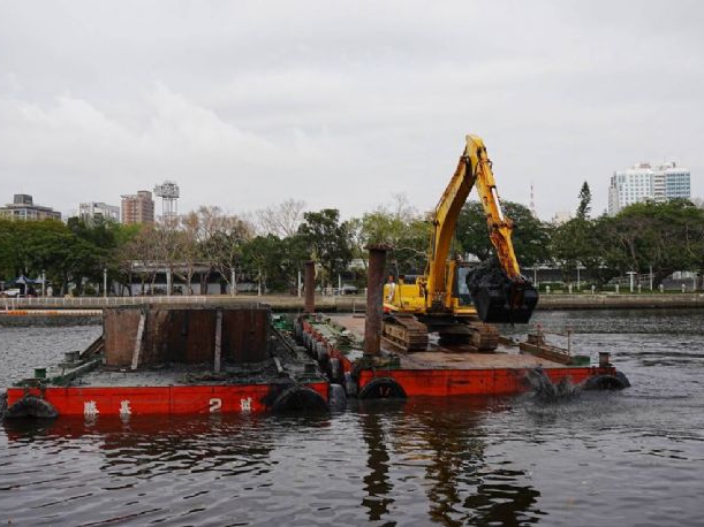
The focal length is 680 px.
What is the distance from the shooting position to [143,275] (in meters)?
75.0

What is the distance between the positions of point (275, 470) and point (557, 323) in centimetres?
3937

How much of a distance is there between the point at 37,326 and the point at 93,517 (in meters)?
43.5

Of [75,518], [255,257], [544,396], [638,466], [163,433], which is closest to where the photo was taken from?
[75,518]

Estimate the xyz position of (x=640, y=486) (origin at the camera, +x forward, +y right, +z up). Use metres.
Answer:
(9.82, 4.18, -3.24)

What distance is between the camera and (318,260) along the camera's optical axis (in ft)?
229

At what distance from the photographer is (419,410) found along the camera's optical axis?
49.1 ft

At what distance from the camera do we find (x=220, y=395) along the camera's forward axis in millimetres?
14001

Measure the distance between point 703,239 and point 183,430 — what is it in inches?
2809

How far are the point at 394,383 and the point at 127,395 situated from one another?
5.89 m

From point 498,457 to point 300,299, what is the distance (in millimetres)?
52702

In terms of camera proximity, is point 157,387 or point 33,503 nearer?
point 33,503

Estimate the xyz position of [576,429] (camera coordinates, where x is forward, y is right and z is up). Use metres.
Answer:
(13.20, 4.39, -3.25)

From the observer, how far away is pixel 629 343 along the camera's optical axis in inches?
1244

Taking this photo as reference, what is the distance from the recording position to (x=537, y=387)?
53.1 ft

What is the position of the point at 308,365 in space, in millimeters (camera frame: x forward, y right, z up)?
(15811, -1021, -2378)

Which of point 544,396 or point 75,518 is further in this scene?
point 544,396

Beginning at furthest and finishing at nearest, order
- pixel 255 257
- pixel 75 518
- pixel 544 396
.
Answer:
pixel 255 257, pixel 544 396, pixel 75 518

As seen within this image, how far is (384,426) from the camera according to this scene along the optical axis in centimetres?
1361

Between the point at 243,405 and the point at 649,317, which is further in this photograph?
the point at 649,317

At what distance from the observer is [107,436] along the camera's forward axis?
41.1 ft

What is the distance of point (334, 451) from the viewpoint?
1176 cm

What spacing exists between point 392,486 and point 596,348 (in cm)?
2184
